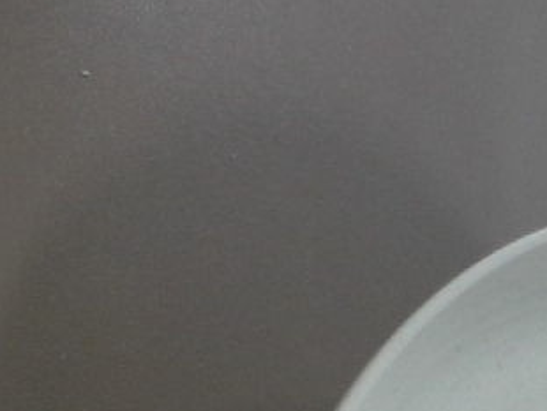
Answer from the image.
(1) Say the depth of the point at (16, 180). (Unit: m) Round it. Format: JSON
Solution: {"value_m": 0.21}
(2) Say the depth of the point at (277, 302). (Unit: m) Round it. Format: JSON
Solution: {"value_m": 0.24}
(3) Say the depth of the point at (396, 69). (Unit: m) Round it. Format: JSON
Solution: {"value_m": 0.28}
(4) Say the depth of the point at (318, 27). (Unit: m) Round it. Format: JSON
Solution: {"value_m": 0.27}
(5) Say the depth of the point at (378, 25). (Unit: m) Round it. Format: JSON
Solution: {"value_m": 0.28}
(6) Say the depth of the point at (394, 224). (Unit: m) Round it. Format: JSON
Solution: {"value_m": 0.27}
